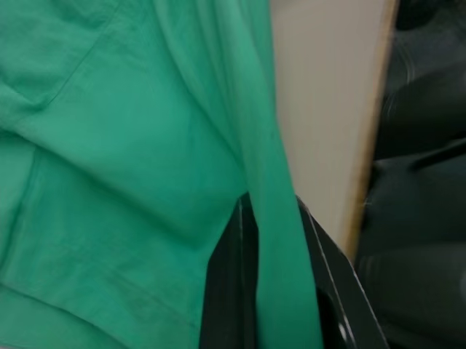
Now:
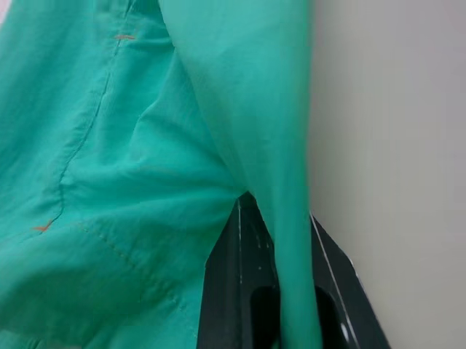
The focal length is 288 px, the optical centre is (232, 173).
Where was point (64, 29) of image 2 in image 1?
out of view
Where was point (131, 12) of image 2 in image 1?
out of view
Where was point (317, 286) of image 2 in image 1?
on the gripper
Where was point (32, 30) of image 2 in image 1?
out of view
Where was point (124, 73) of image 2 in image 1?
out of view
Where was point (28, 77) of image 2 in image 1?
out of view
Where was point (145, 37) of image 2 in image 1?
out of view
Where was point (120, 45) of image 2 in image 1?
out of view
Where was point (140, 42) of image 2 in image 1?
out of view
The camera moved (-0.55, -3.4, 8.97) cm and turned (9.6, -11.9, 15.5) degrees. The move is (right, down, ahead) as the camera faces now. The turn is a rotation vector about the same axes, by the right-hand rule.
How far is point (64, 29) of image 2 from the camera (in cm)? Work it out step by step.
In image 1: out of view, so can't triangulate
Depth ≈ 14.5 cm
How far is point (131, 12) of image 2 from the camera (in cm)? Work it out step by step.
In image 1: out of view, so can't triangulate
Depth ≈ 13.1 cm
